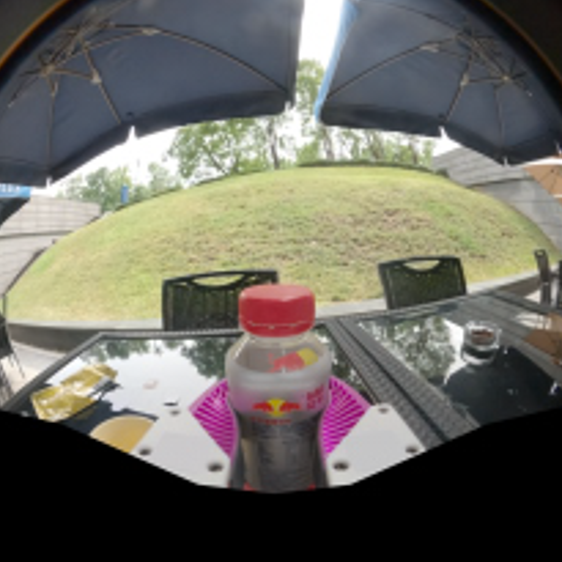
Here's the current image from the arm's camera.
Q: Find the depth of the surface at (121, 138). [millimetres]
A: 1290
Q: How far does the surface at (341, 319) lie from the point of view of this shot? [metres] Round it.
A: 0.67
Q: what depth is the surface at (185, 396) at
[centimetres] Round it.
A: 35
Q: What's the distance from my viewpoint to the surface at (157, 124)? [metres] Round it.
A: 1.32
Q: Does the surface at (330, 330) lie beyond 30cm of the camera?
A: Yes.
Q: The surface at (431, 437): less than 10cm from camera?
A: No.
